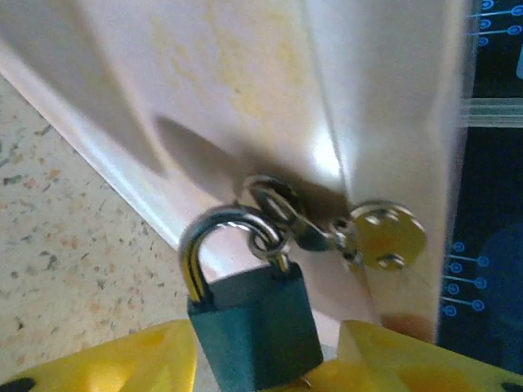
lateral gap to the small dark-blue padlock at pixel column 256, row 324: left: 0.2 cm
